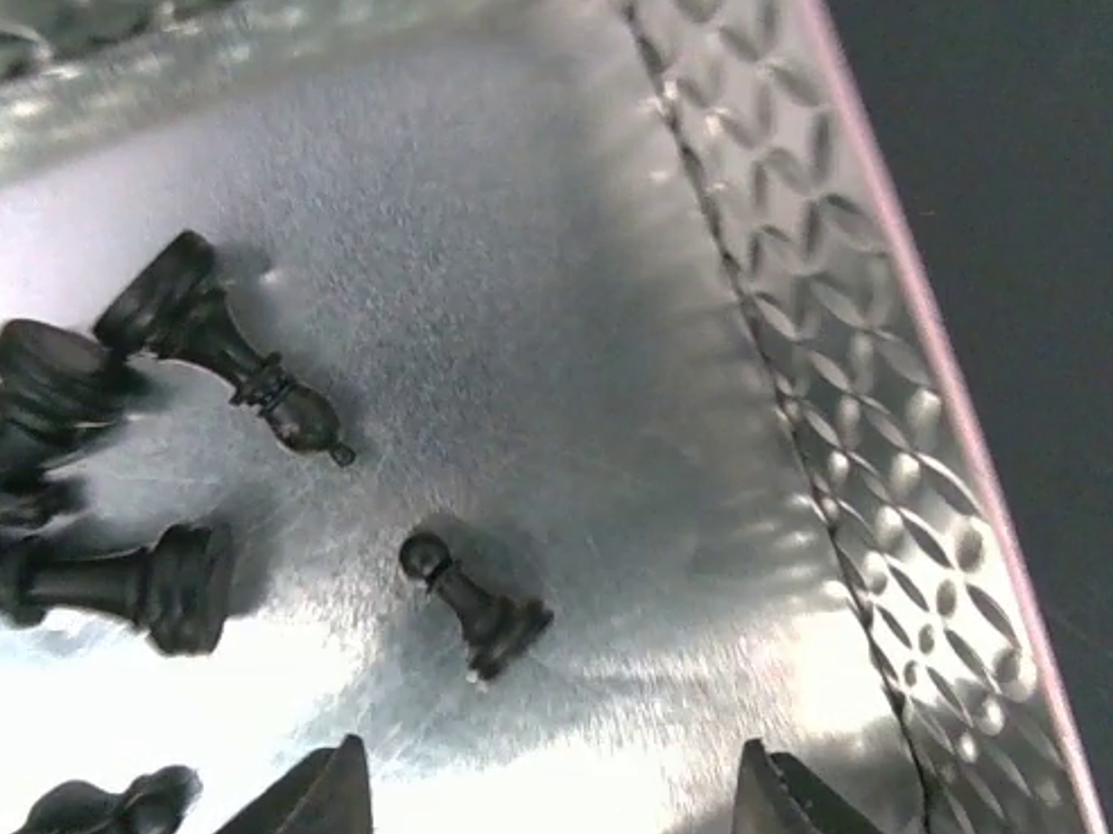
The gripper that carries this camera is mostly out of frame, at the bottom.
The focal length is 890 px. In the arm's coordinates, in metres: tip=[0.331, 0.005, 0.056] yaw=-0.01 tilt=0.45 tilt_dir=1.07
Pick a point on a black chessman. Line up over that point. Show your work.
Black chessman: at (173, 315)
Where the gripper would land: (495, 688)
Offset right in the image ≈ -0.044 m
Offset up in the image ≈ 0.055 m
Image right, in the arm's axes = (cos(yaw), sin(yaw)) = (cos(-0.01), sin(-0.01)) = (1.000, -0.010)
Image up, in the arm's axes = (-sin(yaw), cos(yaw)) = (0.010, 1.000)
Move = offset right * image right + offset up * image up = -0.044 * (1.000, -0.010) + 0.055 * (0.010, 1.000) = (-0.043, 0.055) m
New position = tip + move = (0.331, 0.005) + (-0.043, 0.055) = (0.288, 0.060) m
Length of the move = sqrt((-0.043)^2 + 0.055^2) = 0.070 m
Lined up before moving (within 0.02 m)? 0.070 >= 0.02, so no
